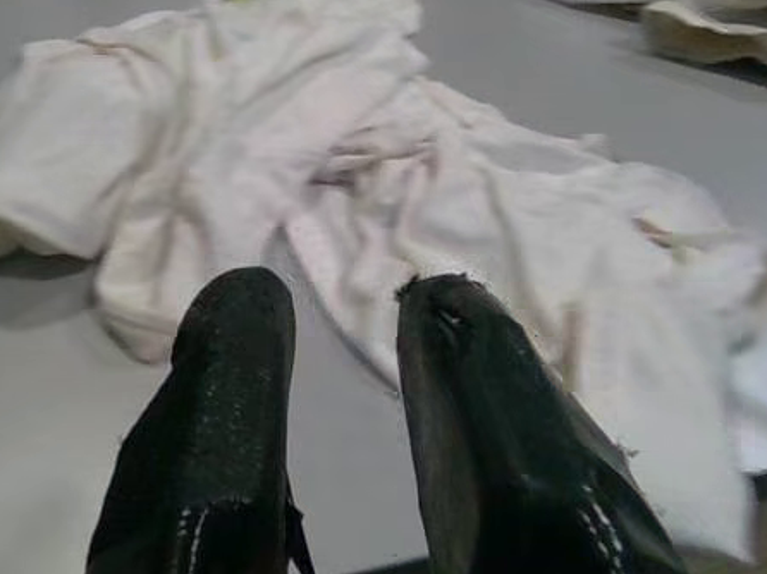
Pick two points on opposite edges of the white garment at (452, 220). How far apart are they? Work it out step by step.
Actual size: about 30.7 cm
Endpoints: (17, 72), (749, 321)
Size in pixels = sqrt((749 - 17)^2 + (321 - 72)^2) = 773 px
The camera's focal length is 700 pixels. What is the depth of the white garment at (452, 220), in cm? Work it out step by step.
Depth = focal length * actual size / size in pixels = 700 * 30.7 / 773 = 27.8 cm
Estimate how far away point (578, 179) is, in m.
0.325
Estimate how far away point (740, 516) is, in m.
0.177
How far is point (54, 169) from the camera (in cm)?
25.6
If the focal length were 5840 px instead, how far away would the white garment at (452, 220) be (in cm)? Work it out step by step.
Depth = focal length * actual size / size in pixels = 5840 * 30.7 / 773 = 231.9 cm
